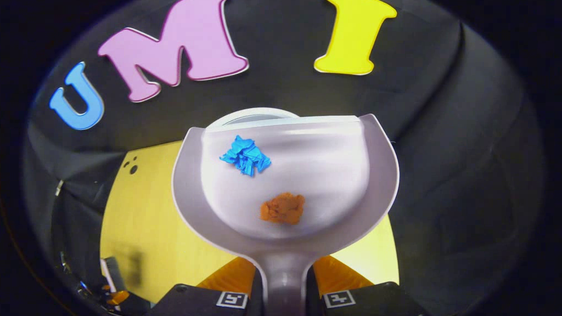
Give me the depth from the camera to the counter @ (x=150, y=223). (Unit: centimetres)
44.4 cm
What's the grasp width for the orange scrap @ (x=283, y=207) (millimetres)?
36 mm
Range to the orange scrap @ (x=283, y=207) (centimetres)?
15.0 cm
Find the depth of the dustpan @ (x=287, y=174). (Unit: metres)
0.163 m
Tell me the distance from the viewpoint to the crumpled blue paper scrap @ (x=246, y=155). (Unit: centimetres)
16.5 cm
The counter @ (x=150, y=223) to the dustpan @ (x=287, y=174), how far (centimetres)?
56.5 cm
